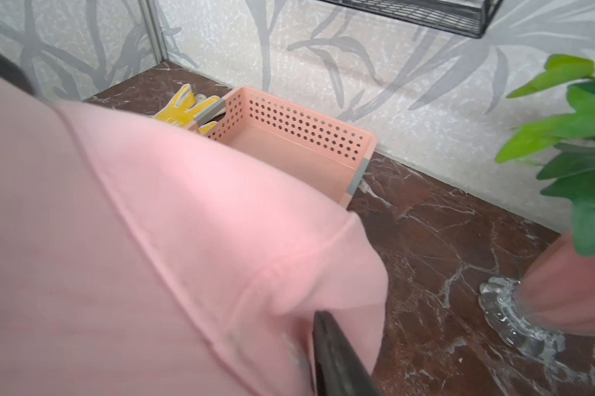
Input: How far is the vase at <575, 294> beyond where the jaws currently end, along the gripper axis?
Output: 4.5 in
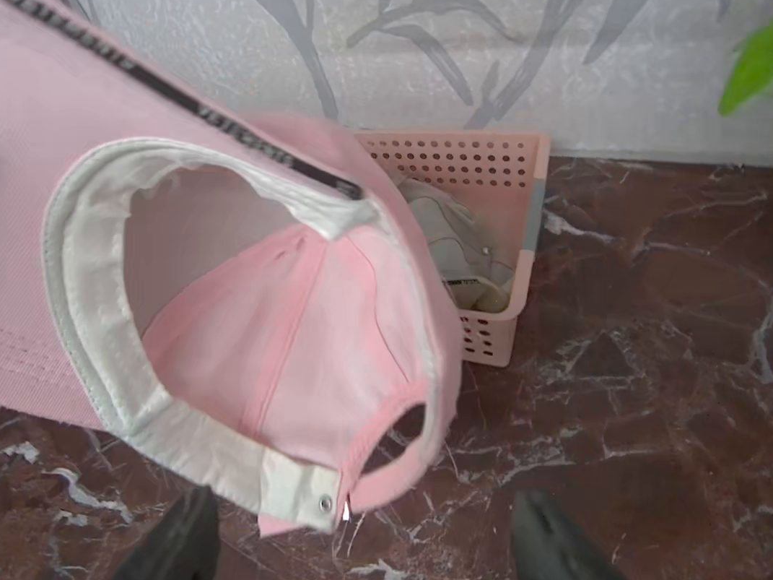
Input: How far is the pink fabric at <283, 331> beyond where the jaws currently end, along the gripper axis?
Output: 5.1 in
